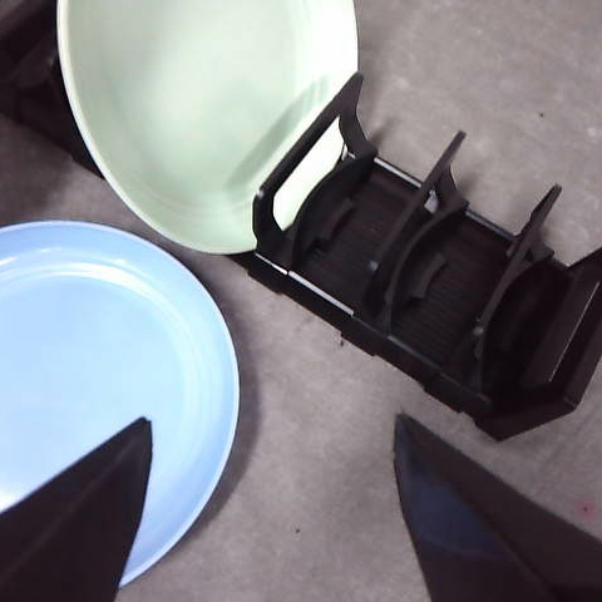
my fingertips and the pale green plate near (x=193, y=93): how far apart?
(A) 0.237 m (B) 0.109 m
A
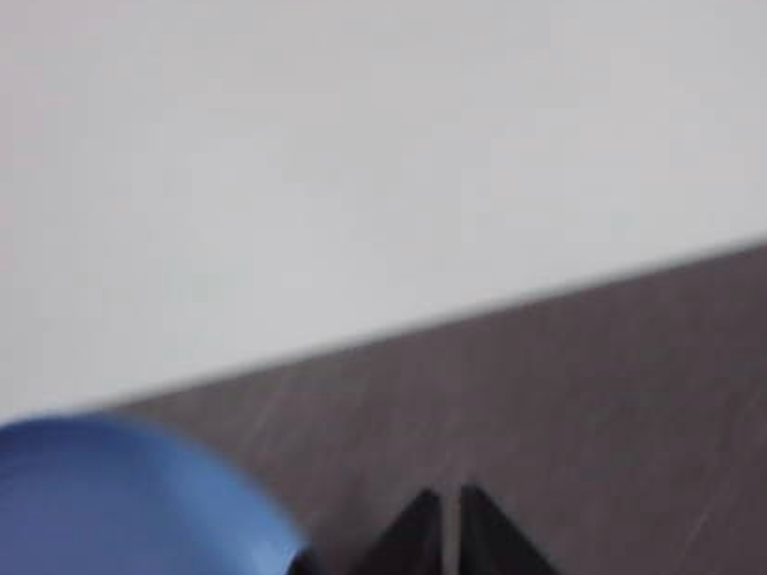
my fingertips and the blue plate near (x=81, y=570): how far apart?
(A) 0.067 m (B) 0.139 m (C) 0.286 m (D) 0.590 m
C
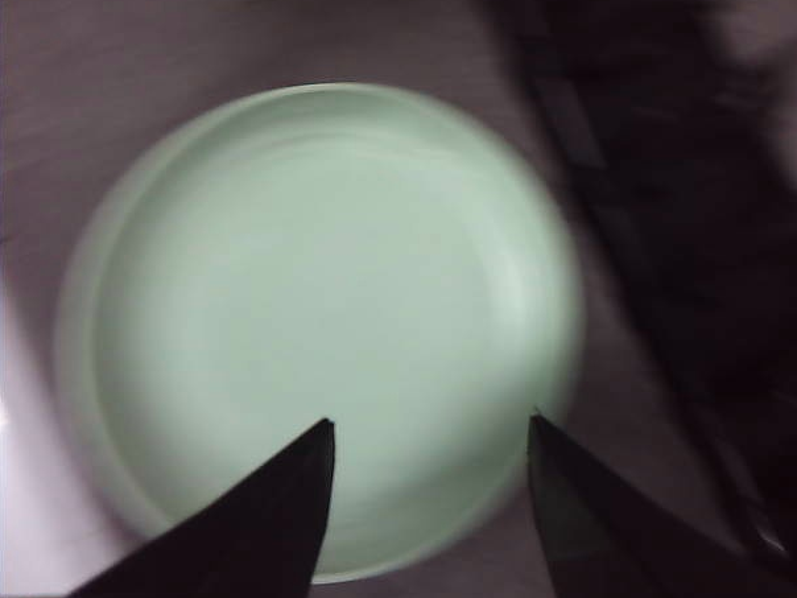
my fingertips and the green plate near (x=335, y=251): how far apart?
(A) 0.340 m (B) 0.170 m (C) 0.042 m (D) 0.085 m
B
